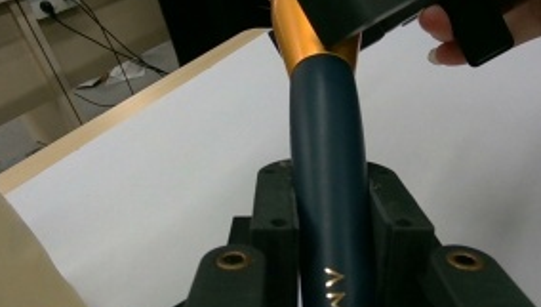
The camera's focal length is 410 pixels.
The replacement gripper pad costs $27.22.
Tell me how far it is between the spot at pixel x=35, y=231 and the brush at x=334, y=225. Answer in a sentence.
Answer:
The distance from the spot at pixel x=35, y=231 to the brush at x=334, y=225 is 0.312 metres.
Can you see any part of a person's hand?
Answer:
Yes, some fingers at the top right.
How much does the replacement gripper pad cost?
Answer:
$27.22
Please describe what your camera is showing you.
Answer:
A dark blue, handle-like object with a shiny gold section is between my black gripper jaws, above a white table with a pale edge. A person's fingers are near a black object at the top right. Dark cables hang in the background at the top left.
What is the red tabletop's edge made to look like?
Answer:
The tabletop is white rather than red, and its edge looks like pale wood.
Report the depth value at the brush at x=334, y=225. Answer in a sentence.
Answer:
The camera sees the brush at x=334, y=225 at a depth of 0.083 metres.
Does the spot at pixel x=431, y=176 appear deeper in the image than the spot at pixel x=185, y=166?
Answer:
No.
